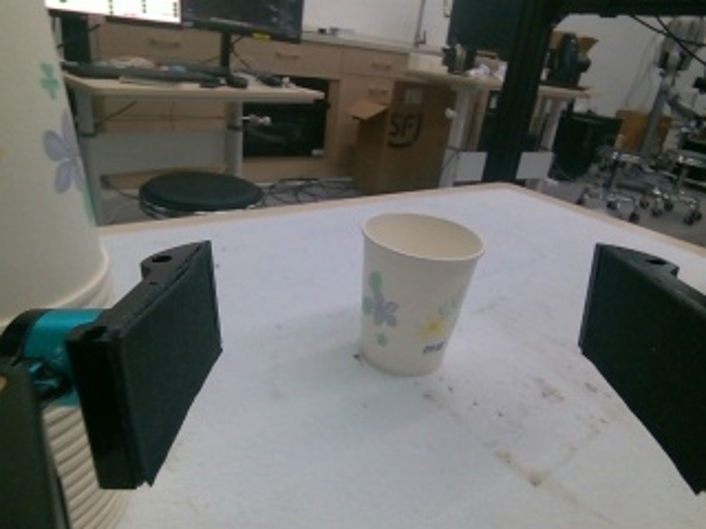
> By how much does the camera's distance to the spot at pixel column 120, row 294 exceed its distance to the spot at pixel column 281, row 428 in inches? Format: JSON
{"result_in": 3.7}
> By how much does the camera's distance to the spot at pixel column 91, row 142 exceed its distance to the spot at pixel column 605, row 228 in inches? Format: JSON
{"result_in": 39.4}
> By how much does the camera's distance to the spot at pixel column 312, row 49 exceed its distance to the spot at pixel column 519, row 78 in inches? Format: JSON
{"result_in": 53.2}
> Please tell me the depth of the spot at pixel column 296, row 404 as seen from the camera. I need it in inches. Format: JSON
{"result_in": 9.9}
